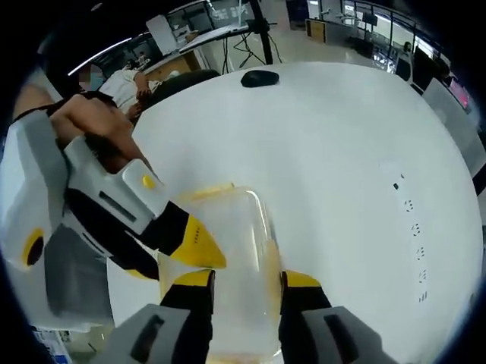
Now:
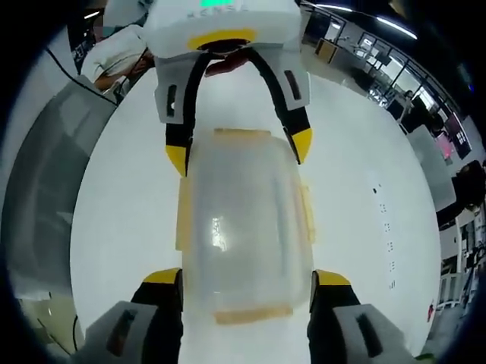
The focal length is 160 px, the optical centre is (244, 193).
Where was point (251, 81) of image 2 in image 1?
[235, 95]
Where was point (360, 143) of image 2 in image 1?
[370, 127]
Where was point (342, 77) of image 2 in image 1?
[343, 52]
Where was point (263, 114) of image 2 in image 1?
[249, 132]
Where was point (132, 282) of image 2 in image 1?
hidden
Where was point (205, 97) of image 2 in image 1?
[191, 130]
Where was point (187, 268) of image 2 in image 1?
hidden
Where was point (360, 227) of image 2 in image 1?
[378, 238]
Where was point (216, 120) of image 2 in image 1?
[202, 154]
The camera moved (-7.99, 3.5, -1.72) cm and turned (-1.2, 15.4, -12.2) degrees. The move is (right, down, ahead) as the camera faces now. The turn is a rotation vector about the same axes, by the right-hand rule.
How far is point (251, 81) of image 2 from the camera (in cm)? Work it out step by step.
In image 1: (235, 95)
Lens distortion: too large to triangulate
Depth by eye ~ 34.9 cm
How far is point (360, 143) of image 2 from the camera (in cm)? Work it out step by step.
In image 1: (370, 127)
Lens distortion: too large to triangulate
Depth by eye ~ 31.5 cm
